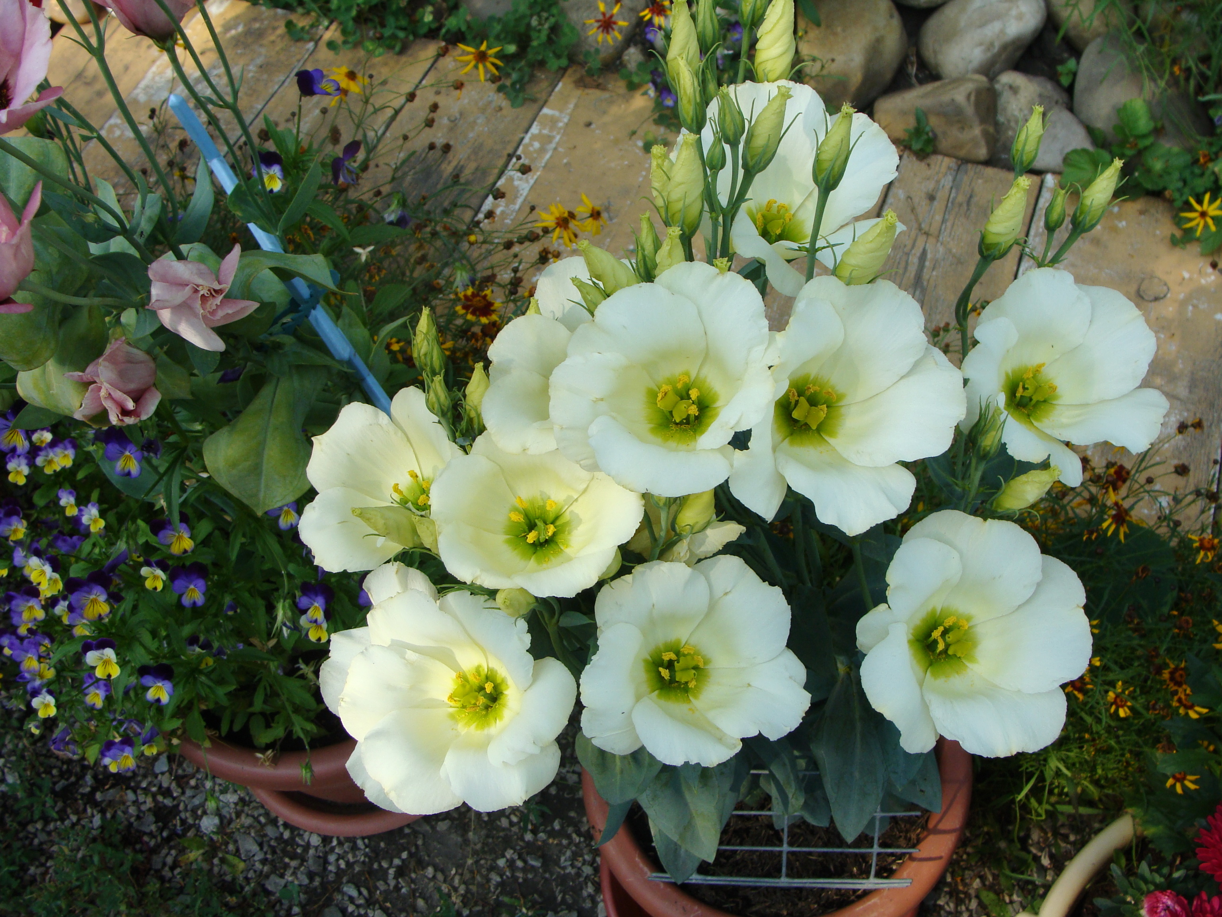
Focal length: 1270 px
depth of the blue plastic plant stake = 52 centimetres
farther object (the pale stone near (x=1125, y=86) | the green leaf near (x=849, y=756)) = the pale stone
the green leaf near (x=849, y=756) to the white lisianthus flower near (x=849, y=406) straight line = 14 centimetres
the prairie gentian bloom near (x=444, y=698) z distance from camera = 44 centimetres
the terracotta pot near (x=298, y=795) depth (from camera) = 73 centimetres
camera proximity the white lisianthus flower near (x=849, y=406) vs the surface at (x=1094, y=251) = the white lisianthus flower near (x=849, y=406)
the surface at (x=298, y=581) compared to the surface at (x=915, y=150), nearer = the surface at (x=298, y=581)
